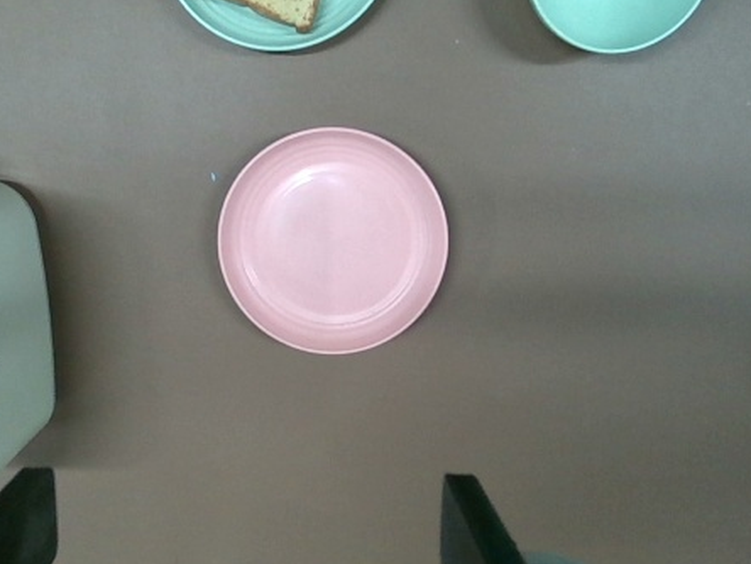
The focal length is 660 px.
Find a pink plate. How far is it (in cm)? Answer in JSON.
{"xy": [332, 227], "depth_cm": 58.6}
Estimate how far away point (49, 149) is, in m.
0.59
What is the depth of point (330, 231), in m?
0.59
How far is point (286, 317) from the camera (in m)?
0.60
